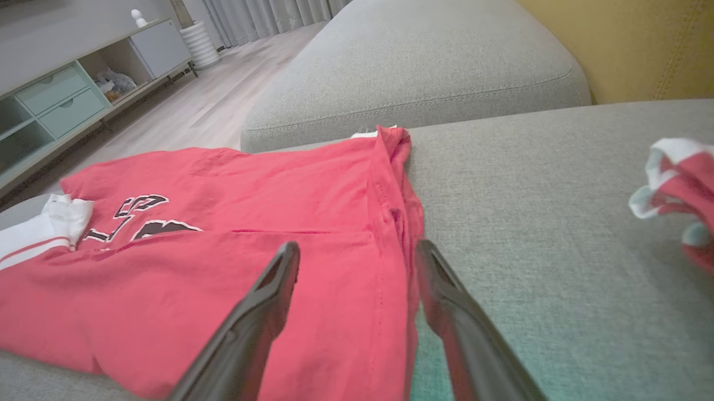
**Question:** What's the distance from my viewpoint to the red cloth seen at (212, 275) in mm?
**Answer:** around 161 mm

**Question:** Has the mustard backrest seen at (622, 39) got more than 800 mm of space between it and the camera? (Y/N)
**Answer:** N

**Question:** I want to know how far the pale cabinet seen at (66, 93) is from the camera. Give it in mm.
**Answer:** around 1673 mm

**Question:** What distance is the spot at (230, 215) from the camera at in mm?
**Answer:** around 211 mm

**Question:** How far back from the lens is the spot at (357, 295) in mm?
**Answer:** around 133 mm

**Question:** When you look at this photo, can you tell me which of the two, the spot at (403, 208) or the spot at (365, 336), is positioned farther away from the camera that took it?
**Answer:** the spot at (403, 208)

